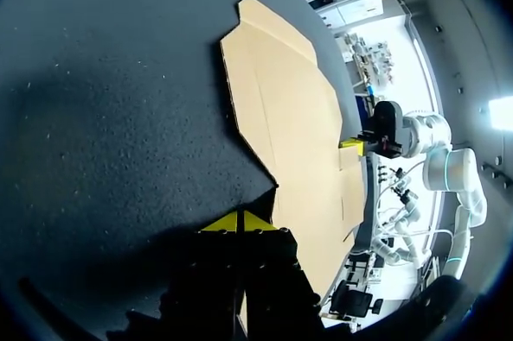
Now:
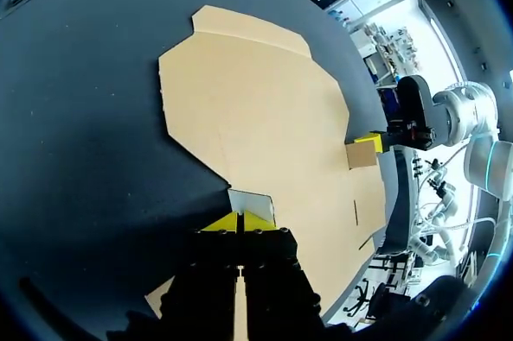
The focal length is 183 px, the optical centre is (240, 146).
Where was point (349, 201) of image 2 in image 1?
[338, 198]
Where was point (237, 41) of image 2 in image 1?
[273, 40]
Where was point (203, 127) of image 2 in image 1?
[258, 125]
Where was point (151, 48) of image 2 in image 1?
[205, 30]
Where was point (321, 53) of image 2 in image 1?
[323, 61]
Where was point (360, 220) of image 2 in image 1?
[345, 215]
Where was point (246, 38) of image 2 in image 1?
[279, 39]
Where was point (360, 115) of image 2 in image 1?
[347, 122]
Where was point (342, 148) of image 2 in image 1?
[336, 151]
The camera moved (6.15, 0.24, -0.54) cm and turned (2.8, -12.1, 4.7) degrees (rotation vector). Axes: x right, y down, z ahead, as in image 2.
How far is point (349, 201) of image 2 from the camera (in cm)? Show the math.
Same point in image 1: (338, 198)
Lens distortion: too large to triangulate
Depth by eye ≈ 21.2 cm
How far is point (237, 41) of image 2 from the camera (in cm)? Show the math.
Same point in image 1: (273, 40)
Lens distortion: too large to triangulate
Depth by eye ≈ 16.1 cm
